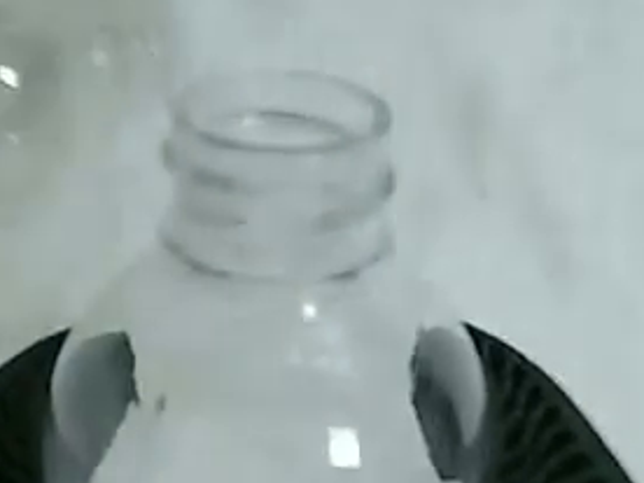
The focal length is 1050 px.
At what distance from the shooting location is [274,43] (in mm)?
193

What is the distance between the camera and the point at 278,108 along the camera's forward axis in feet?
0.641

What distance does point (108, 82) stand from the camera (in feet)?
0.631

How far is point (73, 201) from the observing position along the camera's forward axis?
197mm

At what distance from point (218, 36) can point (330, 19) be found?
0.021 meters

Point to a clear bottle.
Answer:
[274,479]

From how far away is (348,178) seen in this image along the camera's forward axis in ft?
0.653

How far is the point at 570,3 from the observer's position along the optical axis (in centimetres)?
19.7

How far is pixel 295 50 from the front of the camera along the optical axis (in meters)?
0.194

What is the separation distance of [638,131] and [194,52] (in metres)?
0.086

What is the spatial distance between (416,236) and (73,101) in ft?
0.228

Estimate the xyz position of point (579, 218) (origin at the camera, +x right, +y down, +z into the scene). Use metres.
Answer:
(0.051, -0.005, 0.207)

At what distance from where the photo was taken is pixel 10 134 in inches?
7.59

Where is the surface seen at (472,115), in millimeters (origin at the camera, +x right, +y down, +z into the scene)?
(29, -24, 200)
